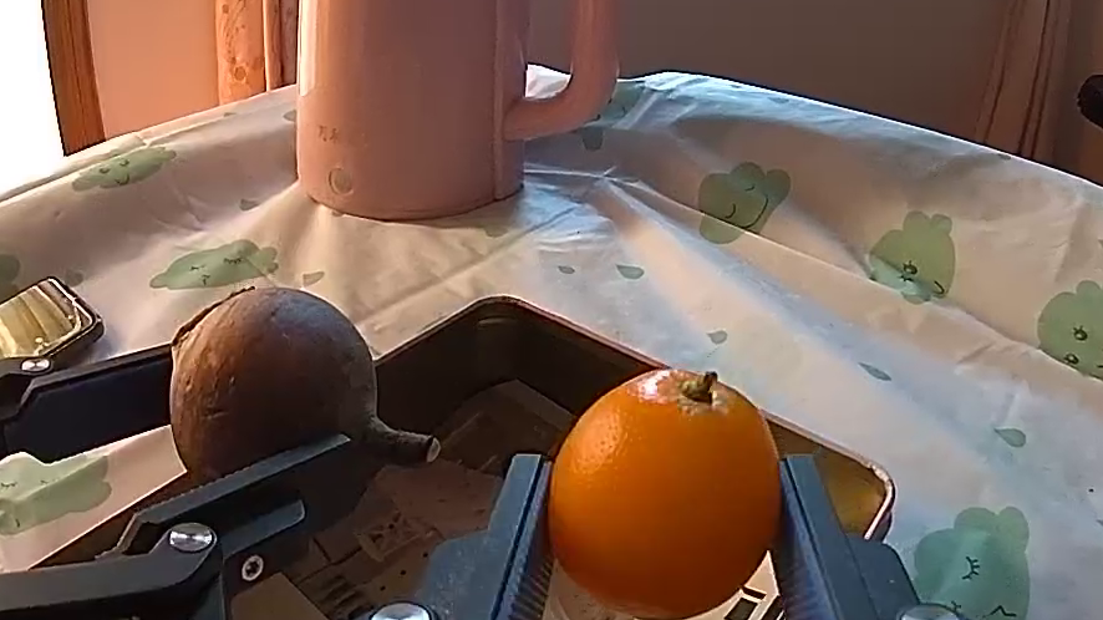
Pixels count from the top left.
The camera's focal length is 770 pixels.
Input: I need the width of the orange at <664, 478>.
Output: about 3.3 centimeters
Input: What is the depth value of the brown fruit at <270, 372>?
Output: about 13.3 centimeters
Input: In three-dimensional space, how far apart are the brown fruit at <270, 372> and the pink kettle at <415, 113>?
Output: about 27.0 centimeters
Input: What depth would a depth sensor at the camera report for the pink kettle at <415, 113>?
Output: about 37.7 centimeters
